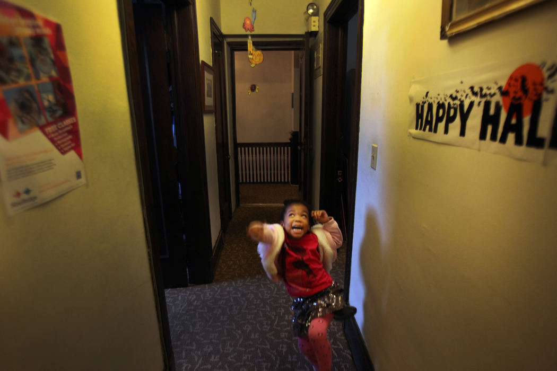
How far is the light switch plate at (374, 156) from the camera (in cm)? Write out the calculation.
Opposite edges: (374, 144), (373, 169)
Real size ≈ 12.1 cm
Size in pixels = sqrt((374 - 373)^2 + (169 - 144)^2) = 25 px
Focal length ≈ 310 px
Distance from the camera = focal length * real size / size in pixels = 310 * 12.1 / 25 = 150.0 cm
